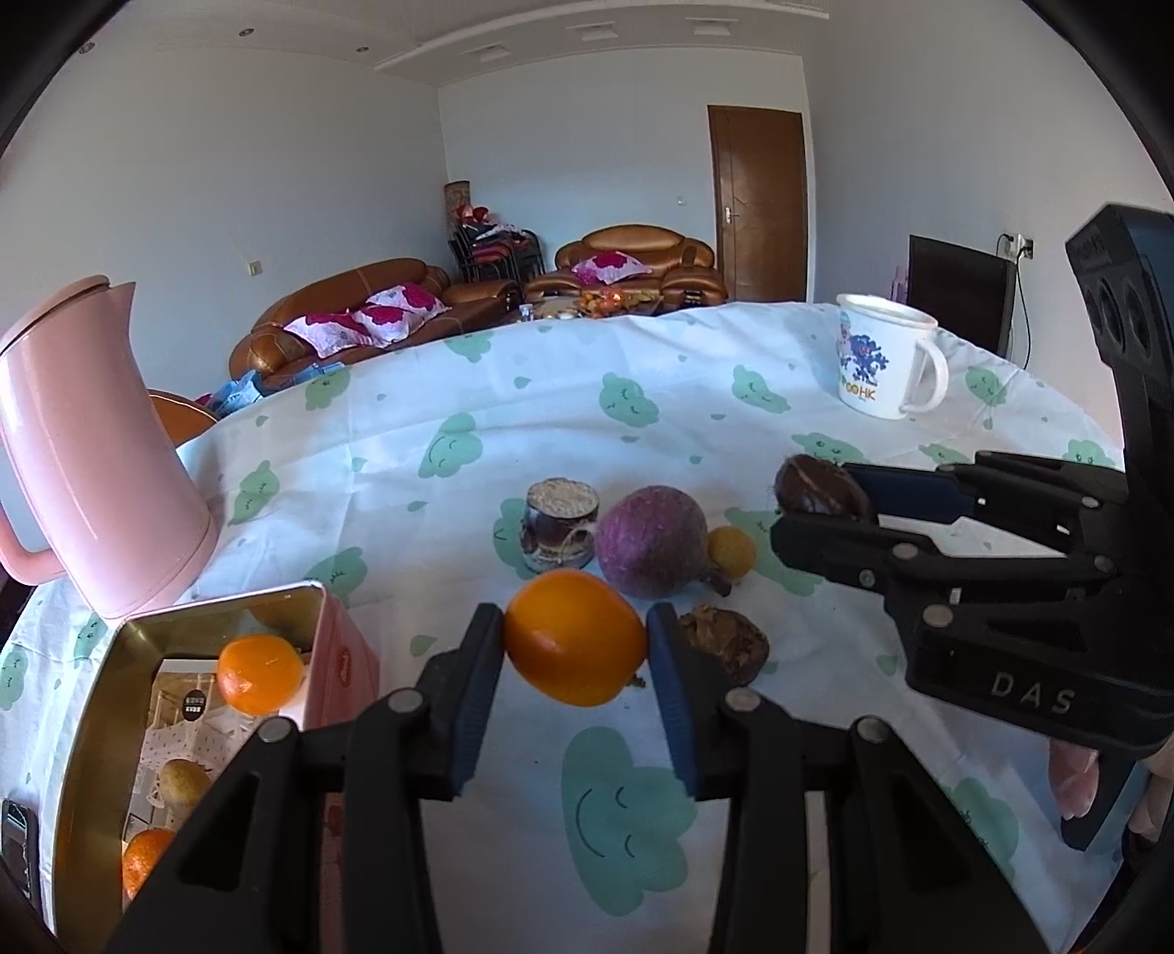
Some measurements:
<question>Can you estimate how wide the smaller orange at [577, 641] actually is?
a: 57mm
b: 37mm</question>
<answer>b</answer>
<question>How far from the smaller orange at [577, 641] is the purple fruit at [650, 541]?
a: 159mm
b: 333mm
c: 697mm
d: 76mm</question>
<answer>d</answer>
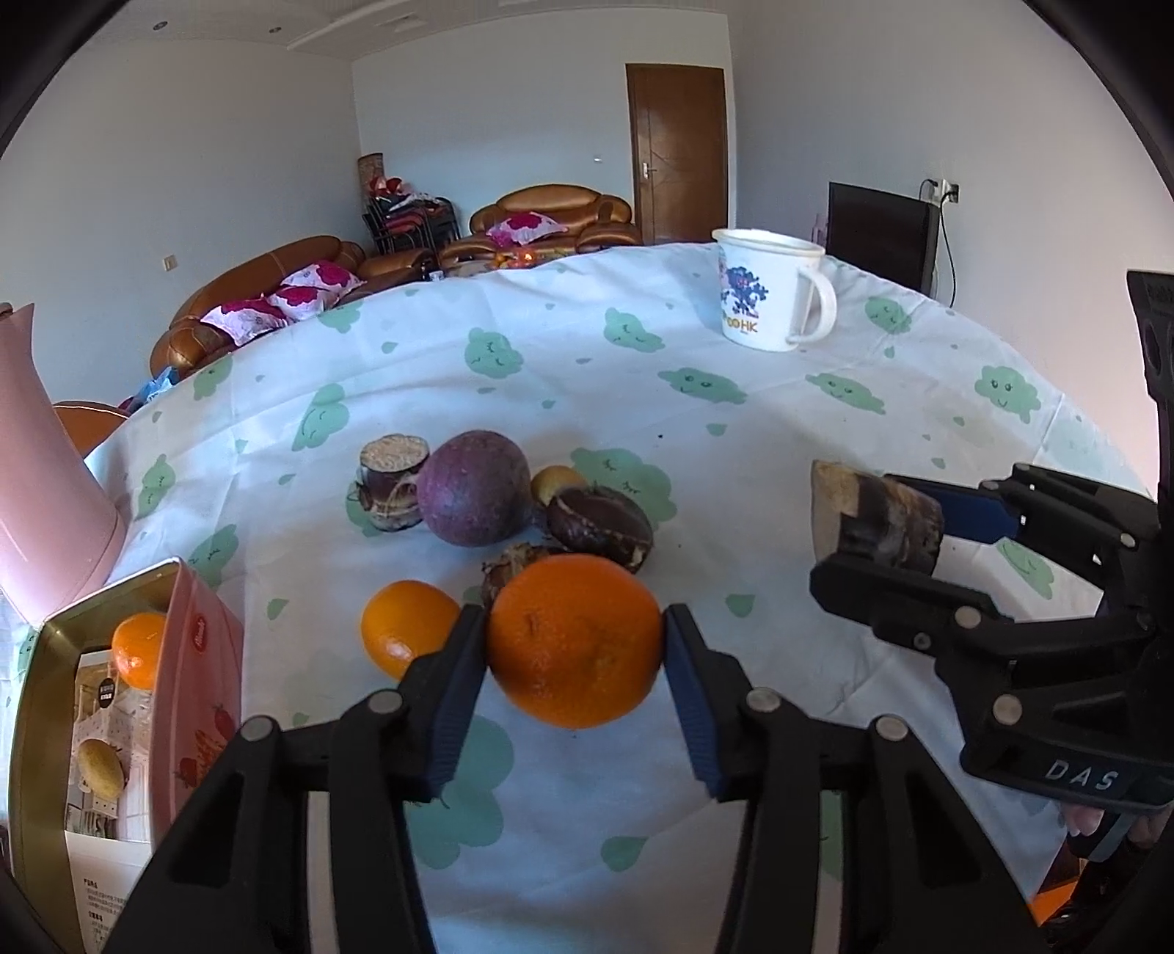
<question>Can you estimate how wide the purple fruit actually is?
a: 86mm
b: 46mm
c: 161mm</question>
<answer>b</answer>
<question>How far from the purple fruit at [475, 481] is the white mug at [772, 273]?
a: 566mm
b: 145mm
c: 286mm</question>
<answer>c</answer>
